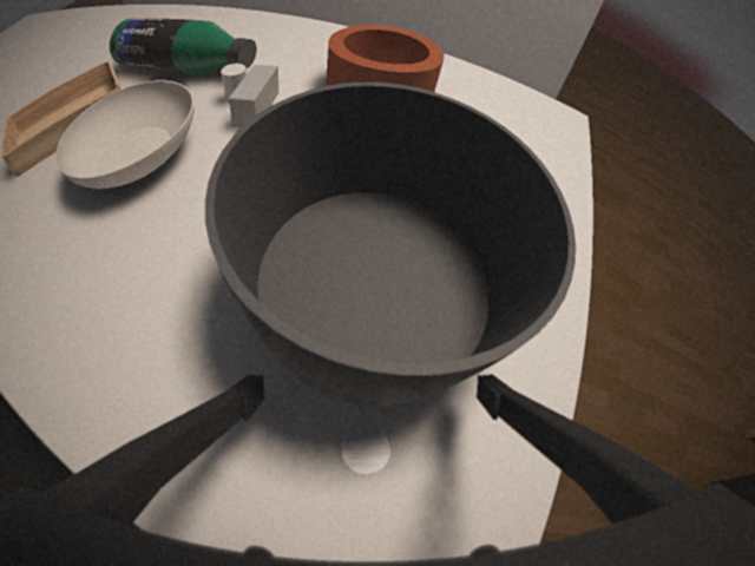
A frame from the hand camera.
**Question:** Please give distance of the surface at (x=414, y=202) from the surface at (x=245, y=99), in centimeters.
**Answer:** 14.9

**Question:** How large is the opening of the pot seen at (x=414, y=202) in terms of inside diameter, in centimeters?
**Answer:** 14.7

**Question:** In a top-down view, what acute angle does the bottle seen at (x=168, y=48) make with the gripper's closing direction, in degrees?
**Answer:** 21

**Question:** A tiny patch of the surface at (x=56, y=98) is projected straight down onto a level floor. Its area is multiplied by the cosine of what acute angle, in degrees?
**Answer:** 90

